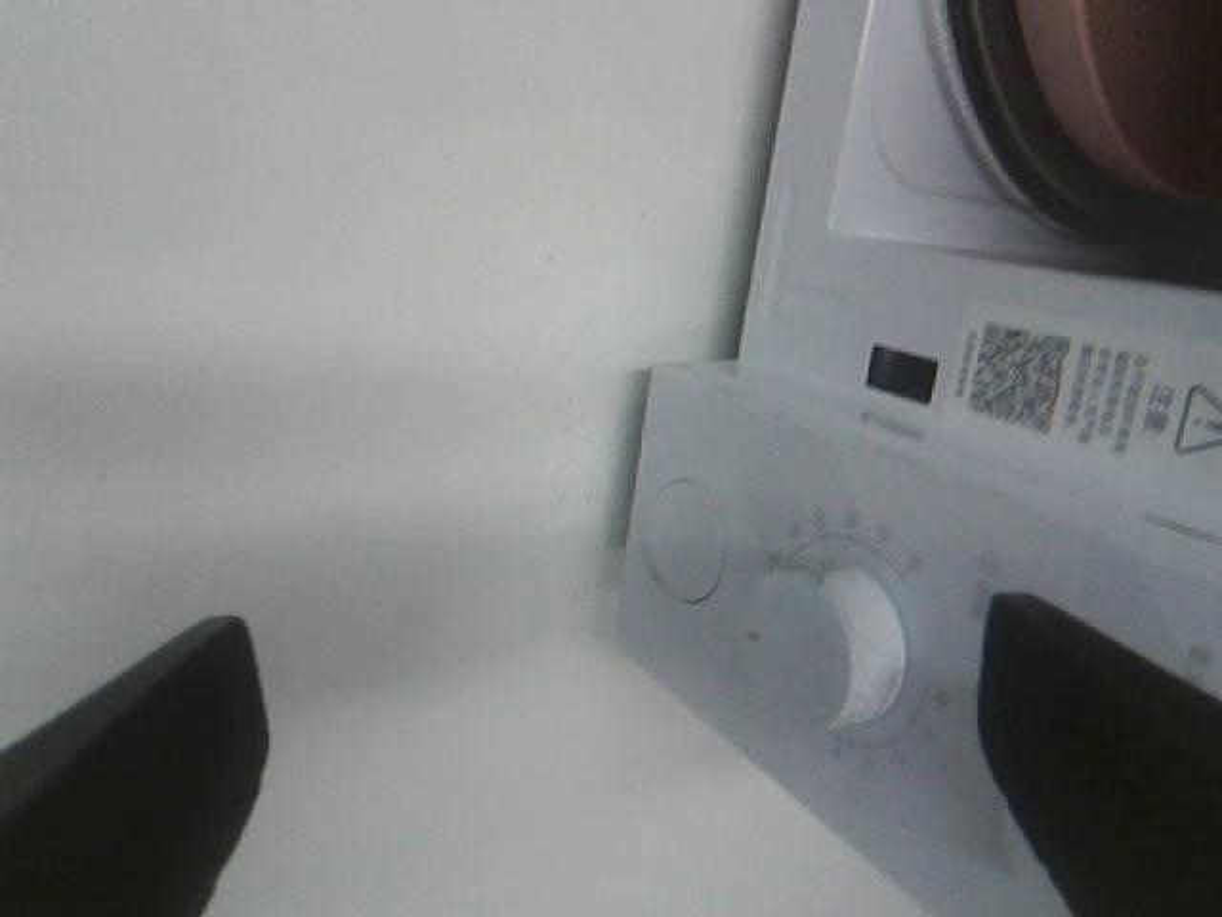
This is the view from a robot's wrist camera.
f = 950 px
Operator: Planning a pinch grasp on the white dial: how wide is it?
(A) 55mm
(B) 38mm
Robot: (B) 38mm
